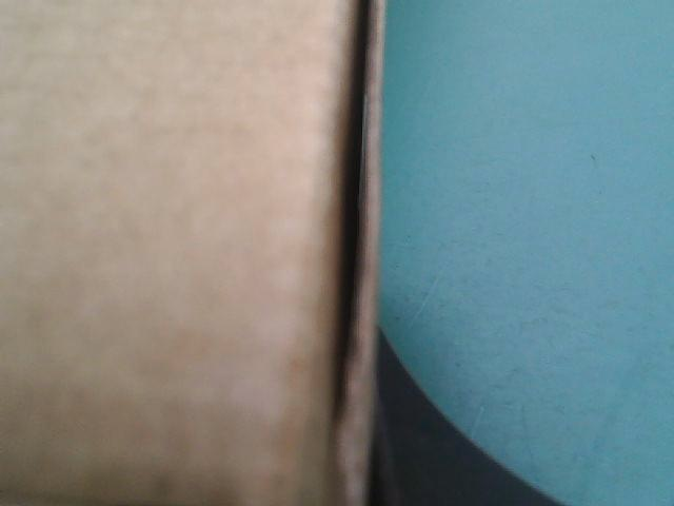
[request] What's the range from the camera to pixel (597,357), in inches? Roughly is fine. Answer in JSON.
[reply] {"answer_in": 8}
[request] How far into the scene is pixel (480,88), counting from the camera, in inches? Roughly is fine. Answer in JSON.
[reply] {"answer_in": 10}
[request] Guess how far pixel (503,265) is from the lens. Measure in inches. Roughly is fine. Answer in JSON.
[reply] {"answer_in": 9}
